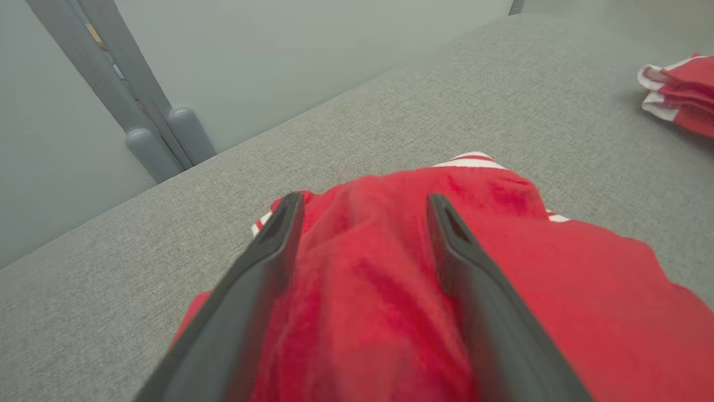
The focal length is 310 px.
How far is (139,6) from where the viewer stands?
35.2cm

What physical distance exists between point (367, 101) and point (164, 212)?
19.1 centimetres

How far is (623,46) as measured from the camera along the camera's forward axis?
34.4 cm

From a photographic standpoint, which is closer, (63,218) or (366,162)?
(366,162)

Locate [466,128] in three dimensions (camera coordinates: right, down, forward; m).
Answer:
(0.091, -0.060, 0.253)

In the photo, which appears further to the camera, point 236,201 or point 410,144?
point 410,144

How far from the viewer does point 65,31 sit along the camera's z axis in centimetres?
32.1

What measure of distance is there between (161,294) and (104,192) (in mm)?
421

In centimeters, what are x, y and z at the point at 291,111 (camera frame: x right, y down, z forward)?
(-13.0, -18.0, 60.9)

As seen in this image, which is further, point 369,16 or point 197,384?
point 369,16

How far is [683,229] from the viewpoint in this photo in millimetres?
197

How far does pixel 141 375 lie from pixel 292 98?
531mm

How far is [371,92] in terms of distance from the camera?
29.6 centimetres

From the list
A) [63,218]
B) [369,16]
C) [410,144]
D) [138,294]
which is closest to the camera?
[138,294]

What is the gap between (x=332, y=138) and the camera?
25.4 centimetres

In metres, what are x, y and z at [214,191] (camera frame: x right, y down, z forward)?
(-0.104, -0.007, 0.225)

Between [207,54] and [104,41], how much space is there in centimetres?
12.6

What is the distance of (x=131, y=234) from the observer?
204mm

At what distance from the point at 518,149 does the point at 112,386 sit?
0.952 feet

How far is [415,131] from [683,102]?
22.9 cm

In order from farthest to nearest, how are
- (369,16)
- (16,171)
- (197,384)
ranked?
(369,16) > (16,171) > (197,384)

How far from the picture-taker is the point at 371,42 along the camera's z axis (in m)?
0.621

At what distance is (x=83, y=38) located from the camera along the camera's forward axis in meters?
0.335
